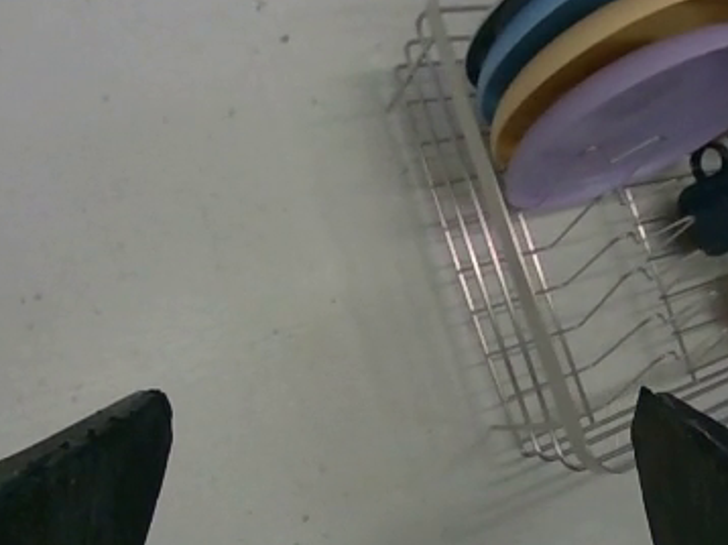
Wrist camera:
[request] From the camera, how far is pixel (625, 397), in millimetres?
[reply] Roughly 582 millimetres.
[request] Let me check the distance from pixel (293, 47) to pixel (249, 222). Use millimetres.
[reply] Roughly 132 millimetres.
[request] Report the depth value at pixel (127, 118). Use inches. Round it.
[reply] Roughly 19 inches.
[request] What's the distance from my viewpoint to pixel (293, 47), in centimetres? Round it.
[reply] Roughly 55 centimetres.
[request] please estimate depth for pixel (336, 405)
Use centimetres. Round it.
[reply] Roughly 49 centimetres.
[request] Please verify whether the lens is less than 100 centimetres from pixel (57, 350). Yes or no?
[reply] Yes.
